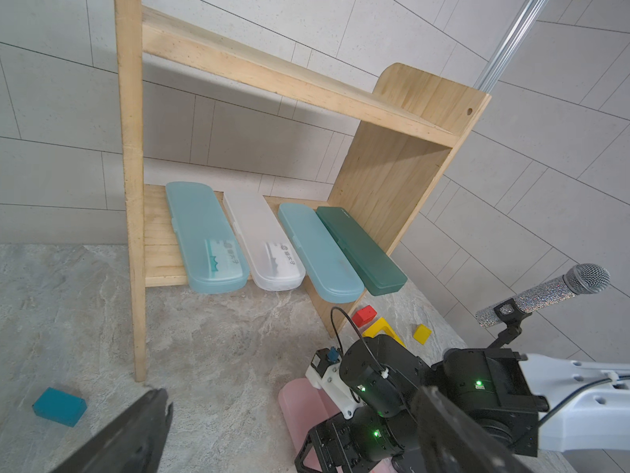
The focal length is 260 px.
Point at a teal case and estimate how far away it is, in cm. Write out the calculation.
Pixel: (215, 265)
Endpoints: (178, 243), (231, 228)
Apparent size = sqrt((231 - 178)**2 + (243 - 228)**2) = 55 px
Physical size ~ 7.1 cm
Depth = focal length * physical size / apparent size = 260 * 7.1 / 55 = 33.6 cm
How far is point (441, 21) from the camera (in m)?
0.569
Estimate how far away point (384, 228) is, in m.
0.452
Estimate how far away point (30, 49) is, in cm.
37.3
